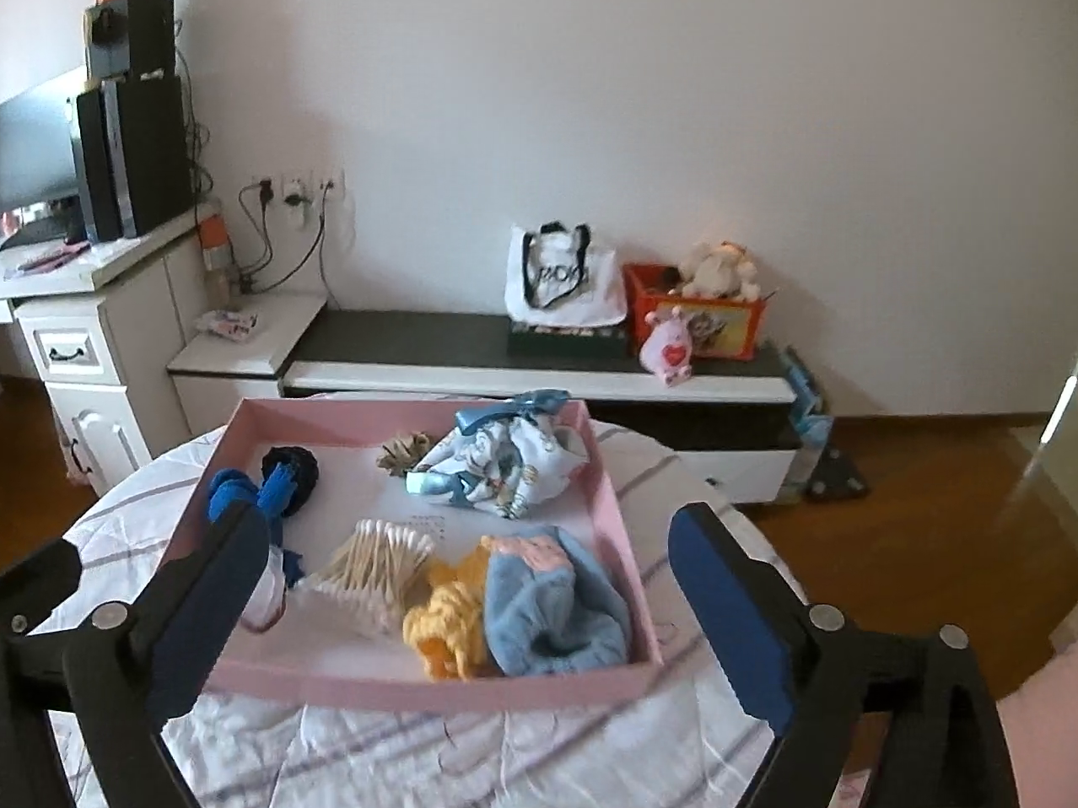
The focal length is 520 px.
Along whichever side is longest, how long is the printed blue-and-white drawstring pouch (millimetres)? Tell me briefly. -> I make the printed blue-and-white drawstring pouch about 127mm.
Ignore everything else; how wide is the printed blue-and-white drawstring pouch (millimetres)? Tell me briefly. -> Maybe 82mm.
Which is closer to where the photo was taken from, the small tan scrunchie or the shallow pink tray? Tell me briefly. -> Pretty sure it's the shallow pink tray.
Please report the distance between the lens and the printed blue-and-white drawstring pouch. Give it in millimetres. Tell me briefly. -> I'd say 353mm.
